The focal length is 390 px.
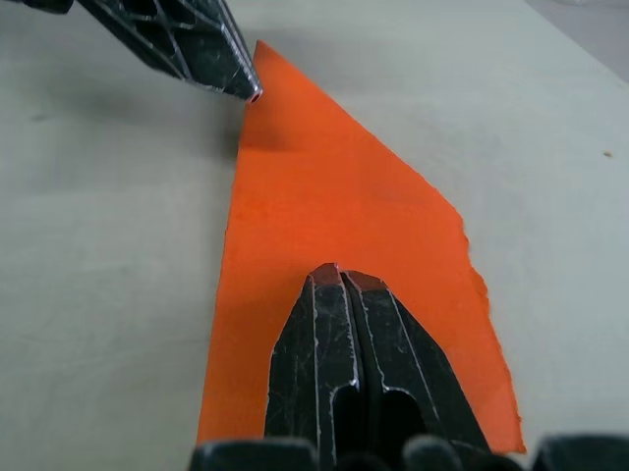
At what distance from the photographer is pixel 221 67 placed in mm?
112

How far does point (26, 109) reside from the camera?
0.422ft

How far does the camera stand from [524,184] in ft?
0.462

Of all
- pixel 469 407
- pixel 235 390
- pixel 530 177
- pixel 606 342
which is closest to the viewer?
pixel 469 407

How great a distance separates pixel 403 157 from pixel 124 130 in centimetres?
9.8

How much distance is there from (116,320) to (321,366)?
6.3 centimetres

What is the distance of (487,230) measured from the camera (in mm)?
125

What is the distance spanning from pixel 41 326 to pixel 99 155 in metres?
0.058

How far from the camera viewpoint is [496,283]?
0.369ft

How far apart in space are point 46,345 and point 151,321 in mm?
24

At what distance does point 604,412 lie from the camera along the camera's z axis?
0.095 metres

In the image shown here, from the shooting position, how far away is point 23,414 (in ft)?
0.265

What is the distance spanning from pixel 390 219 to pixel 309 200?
0.085 feet

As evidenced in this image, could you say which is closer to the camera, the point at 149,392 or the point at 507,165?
the point at 149,392

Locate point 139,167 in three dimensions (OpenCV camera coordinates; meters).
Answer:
(-0.057, -0.021, 0.124)

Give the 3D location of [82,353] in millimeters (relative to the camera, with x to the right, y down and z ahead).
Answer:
(-56, 29, 91)

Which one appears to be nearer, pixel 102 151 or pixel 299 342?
pixel 299 342

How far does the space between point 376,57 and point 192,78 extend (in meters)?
0.093

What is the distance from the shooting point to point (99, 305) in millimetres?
98

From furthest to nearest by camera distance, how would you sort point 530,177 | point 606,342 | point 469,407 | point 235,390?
1. point 530,177
2. point 606,342
3. point 235,390
4. point 469,407

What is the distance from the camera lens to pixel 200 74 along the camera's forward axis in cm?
11.3

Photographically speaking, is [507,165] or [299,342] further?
[507,165]

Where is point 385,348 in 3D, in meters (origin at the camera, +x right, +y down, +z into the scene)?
(0.012, 0.019, 0.065)
